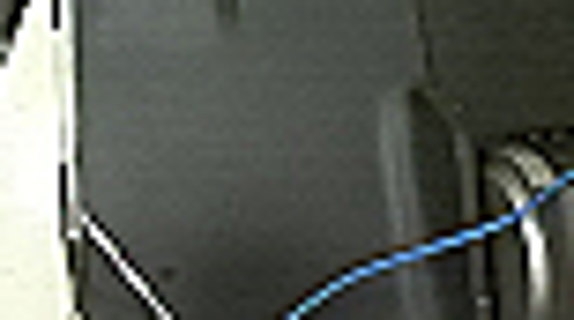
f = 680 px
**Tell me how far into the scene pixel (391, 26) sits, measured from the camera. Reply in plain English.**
About 43.4 cm from the camera.

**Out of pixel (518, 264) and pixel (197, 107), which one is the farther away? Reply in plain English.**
Pixel (197, 107) is the more distant one.

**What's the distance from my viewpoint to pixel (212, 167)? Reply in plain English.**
41.0 cm or so.

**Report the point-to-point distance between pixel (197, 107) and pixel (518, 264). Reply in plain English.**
Roughly 20.6 cm in a straight line.

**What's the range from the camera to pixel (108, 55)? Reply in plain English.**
Depth: 41.9 cm.

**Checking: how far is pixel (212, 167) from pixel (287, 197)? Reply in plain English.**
My estimate is 4.7 cm.

